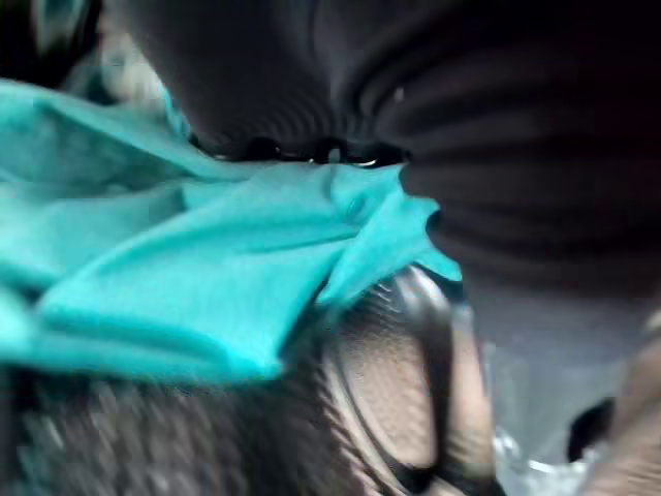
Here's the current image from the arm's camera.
From the lens, the spot at pixel (419,292) is about 125 millimetres away.
From where the picture was taken, the spot at pixel (378,34) is about 47 millimetres away.
The camera is separated from the spot at pixel (52,435) by 107 millimetres.
The distance between the camera and the spot at pixel (316,70) comes out to 62 millimetres.
The z-distance from the camera to the spot at pixel (271,69) is 65 millimetres.
As far as I can tell, the spot at pixel (508,423) is 84 millimetres from the camera.
Going straight from the spot at pixel (603,359) to the spot at pixel (378,34) covers 72 millimetres.
